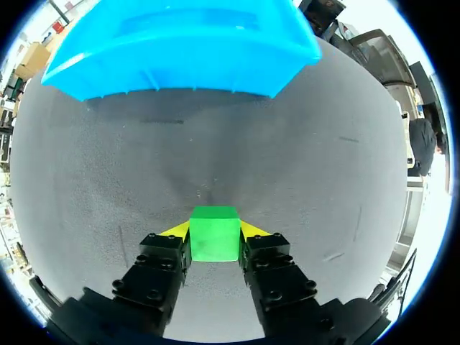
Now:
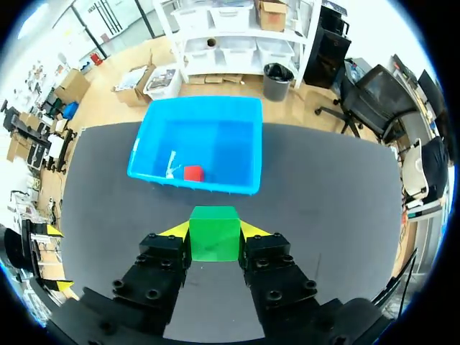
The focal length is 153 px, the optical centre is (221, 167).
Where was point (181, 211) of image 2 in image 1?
[127, 138]
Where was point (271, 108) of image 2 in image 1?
hidden
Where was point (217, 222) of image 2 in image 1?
moved
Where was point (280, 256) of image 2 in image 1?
on the gripper
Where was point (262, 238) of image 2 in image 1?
on the gripper
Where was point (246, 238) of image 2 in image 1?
on the gripper
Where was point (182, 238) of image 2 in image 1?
on the gripper
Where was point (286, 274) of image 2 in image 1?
on the gripper
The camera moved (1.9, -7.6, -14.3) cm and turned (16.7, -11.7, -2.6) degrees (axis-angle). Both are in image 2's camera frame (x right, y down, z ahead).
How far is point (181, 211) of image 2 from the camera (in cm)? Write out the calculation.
Same point in image 1: (127, 138)
Lens distortion: too large to triangulate
Depth ≈ 27.2 cm
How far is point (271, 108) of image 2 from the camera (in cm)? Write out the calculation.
Same point in image 1: hidden, so can't triangulate
Depth ≈ 115.6 cm
